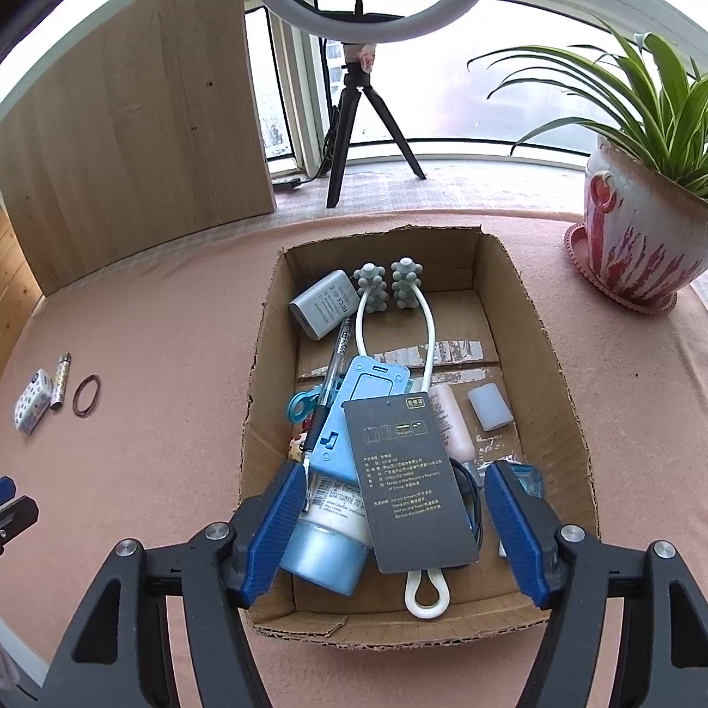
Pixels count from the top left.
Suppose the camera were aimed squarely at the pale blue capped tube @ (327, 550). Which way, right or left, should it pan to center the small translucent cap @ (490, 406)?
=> Right.
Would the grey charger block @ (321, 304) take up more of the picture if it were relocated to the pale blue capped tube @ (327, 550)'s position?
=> Yes.
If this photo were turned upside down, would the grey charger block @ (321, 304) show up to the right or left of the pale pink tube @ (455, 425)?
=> Right.
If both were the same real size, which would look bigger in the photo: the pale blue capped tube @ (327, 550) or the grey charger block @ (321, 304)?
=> The pale blue capped tube.
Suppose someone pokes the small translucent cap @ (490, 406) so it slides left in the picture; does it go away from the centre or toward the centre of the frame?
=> Toward the centre.
